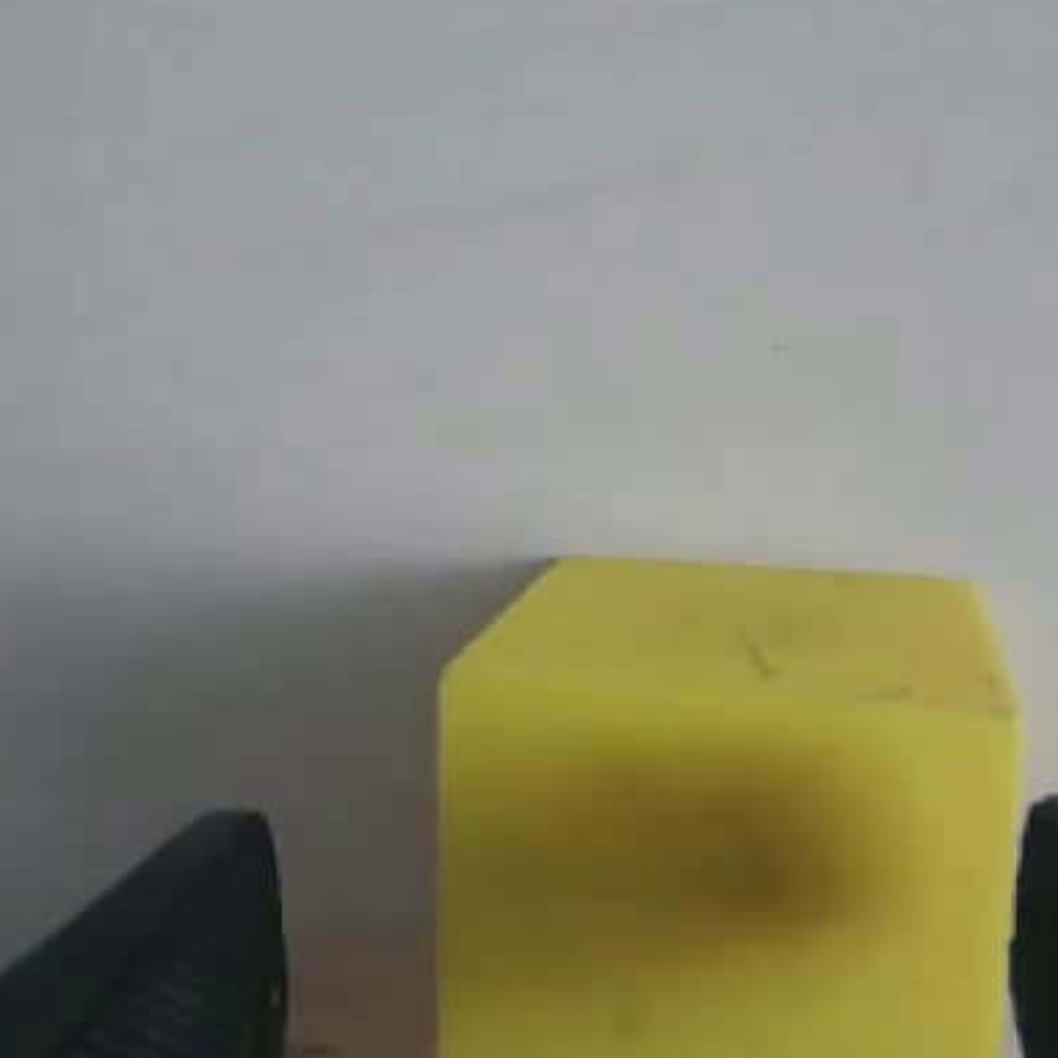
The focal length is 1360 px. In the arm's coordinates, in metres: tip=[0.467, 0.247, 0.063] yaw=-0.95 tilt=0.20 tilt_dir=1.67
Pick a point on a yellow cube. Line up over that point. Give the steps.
Yellow cube: at (730, 780)
Spot straight below the gripper: (680, 799)
Offset right in the picture ~ 0.005 m
Offset up in the picture ~ 0.002 m
Picture right, in the arm's axes = (cos(yaw), sin(yaw)) = (cos(-0.95), sin(-0.95)) = (0.582, -0.813)
Picture up, in the arm's axes = (-sin(yaw), cos(yaw)) = (0.813, 0.582)
Move = offset right * picture right + offset up * picture up = 0.005 * (0.582, -0.813) + 0.002 * (0.813, 0.582) = (0.005, -0.003) m
Target = tip + move = (0.467, 0.247) + (0.005, -0.003) = (0.472, 0.244) m
Distance to move = sqrt(0.005**2 + (-0.003)**2) = 0.006 m
Lined up to begin with (within 0.02 m)? 0.006 < 0.02, so yes
